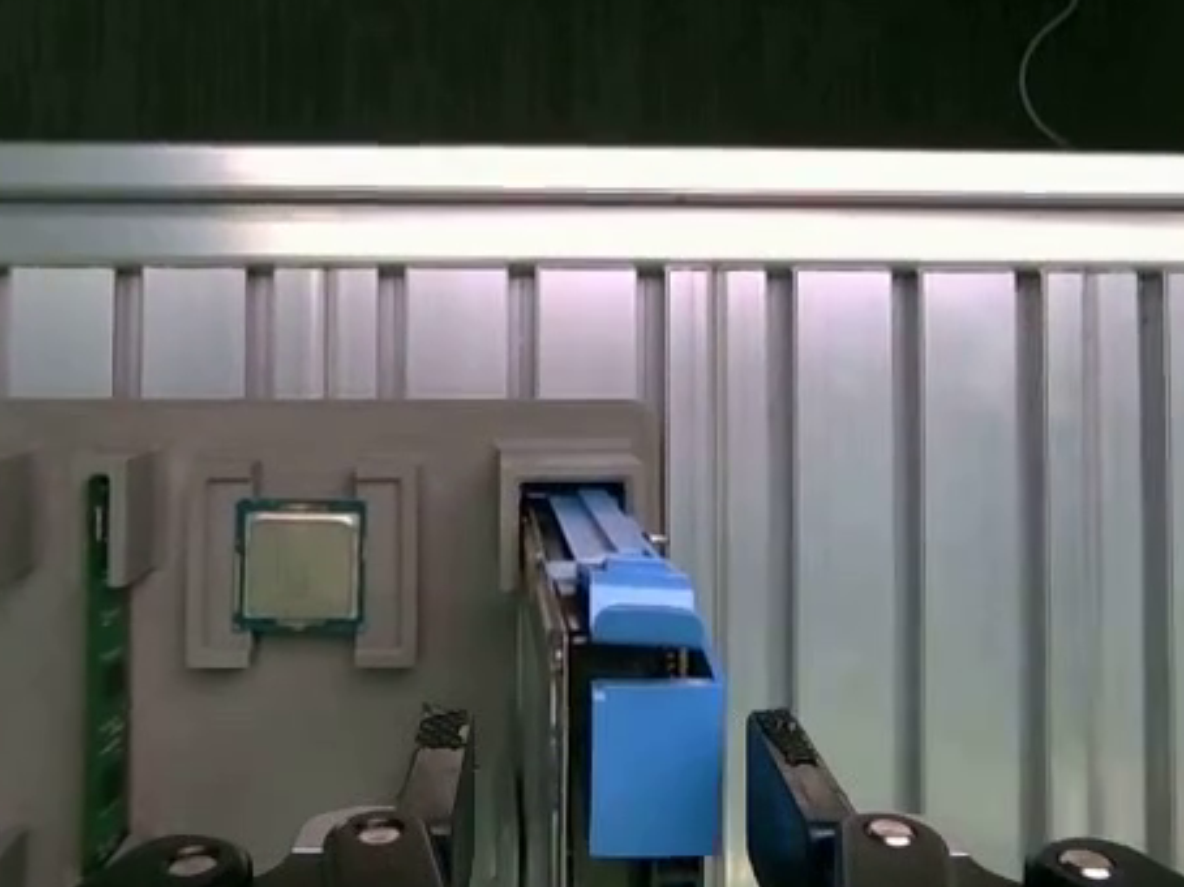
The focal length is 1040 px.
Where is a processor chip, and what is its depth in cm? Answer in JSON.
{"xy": [301, 567], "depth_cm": 28.7}
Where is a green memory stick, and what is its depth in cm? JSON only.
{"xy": [105, 671], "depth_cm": 27.9}
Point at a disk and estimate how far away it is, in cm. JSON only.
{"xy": [619, 671], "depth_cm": 16.1}
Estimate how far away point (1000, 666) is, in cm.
31.5
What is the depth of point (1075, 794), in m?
0.314
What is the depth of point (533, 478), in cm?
27.7
